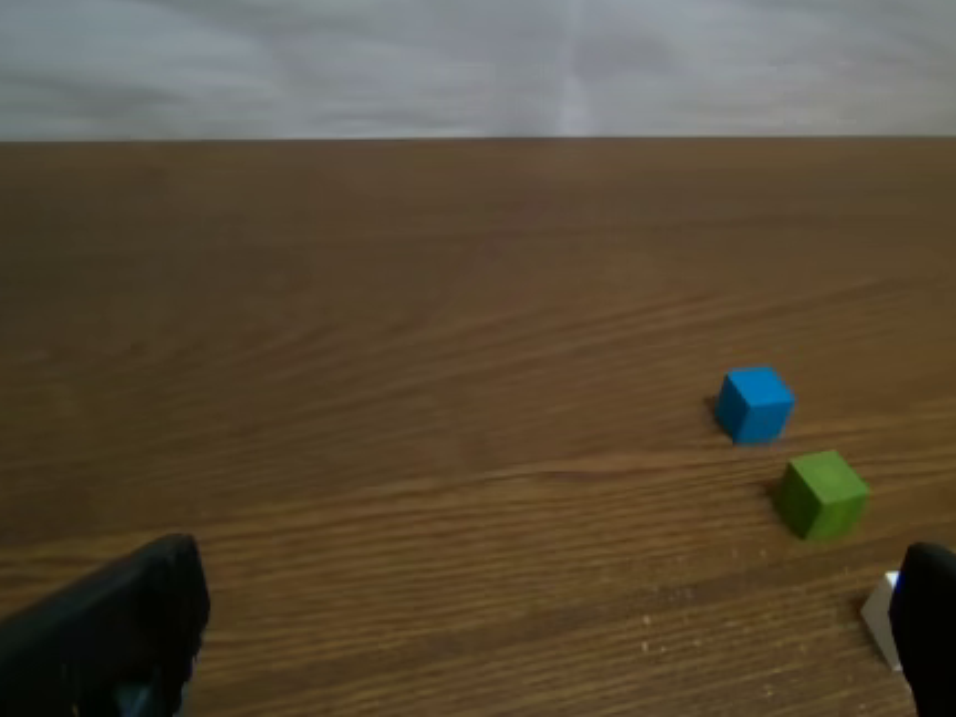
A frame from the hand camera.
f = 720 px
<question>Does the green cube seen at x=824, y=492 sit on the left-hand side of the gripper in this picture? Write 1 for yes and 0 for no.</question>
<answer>0</answer>
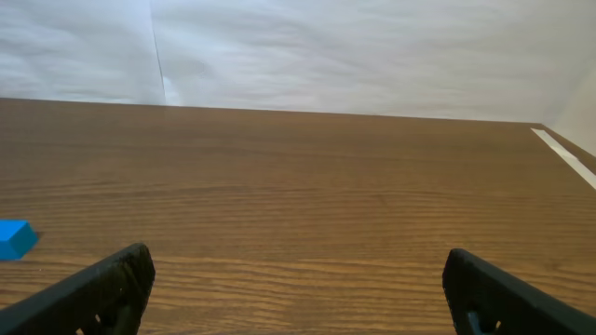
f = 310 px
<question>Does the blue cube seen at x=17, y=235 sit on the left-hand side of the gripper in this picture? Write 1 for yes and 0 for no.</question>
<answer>1</answer>
